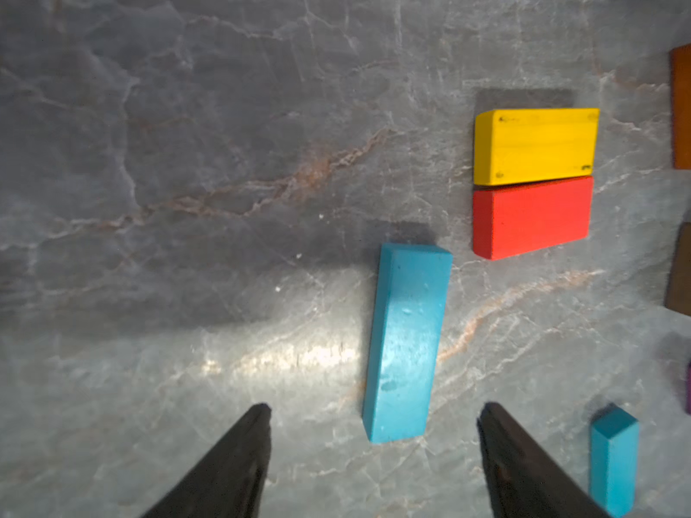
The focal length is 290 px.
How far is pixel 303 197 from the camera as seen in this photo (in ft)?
0.392

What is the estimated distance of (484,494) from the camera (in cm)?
19.3

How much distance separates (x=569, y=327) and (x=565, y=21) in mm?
157

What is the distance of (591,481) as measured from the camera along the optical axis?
8.58 inches

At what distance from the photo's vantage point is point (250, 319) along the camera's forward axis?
0.127 metres

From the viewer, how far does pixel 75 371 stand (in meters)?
0.118

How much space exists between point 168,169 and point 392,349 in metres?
0.110

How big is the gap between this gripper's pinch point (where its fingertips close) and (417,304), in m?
0.050

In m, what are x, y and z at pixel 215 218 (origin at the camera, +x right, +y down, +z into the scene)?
(-0.048, -0.014, 0.115)

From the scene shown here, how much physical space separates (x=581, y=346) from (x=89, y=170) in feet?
0.872

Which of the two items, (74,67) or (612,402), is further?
(612,402)

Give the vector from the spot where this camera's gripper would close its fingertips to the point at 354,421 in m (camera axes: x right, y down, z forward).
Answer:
(-0.003, 0.030, 0.058)

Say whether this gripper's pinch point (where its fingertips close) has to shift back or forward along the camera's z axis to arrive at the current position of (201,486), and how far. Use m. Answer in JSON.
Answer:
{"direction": "back", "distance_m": 0.030}

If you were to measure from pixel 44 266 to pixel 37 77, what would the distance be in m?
0.055

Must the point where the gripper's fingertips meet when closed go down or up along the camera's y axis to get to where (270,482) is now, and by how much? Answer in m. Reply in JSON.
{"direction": "down", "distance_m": 0.055}

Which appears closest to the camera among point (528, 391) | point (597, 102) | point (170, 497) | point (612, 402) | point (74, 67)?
point (170, 497)

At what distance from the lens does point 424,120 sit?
0.401 feet

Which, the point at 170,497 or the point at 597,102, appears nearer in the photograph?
the point at 170,497

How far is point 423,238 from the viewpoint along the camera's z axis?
0.136 metres

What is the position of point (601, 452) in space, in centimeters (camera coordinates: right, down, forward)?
(18.9, 13.3, 20.0)

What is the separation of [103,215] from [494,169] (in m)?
0.149

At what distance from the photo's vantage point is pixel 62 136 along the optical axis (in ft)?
0.326

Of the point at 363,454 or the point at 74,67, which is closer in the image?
the point at 74,67

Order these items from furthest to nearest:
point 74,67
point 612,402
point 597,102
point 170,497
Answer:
point 612,402 → point 597,102 → point 74,67 → point 170,497

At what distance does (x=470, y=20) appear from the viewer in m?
0.116

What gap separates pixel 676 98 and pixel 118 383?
12.11 inches

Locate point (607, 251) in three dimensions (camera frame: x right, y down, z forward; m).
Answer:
(0.162, -0.004, 0.166)
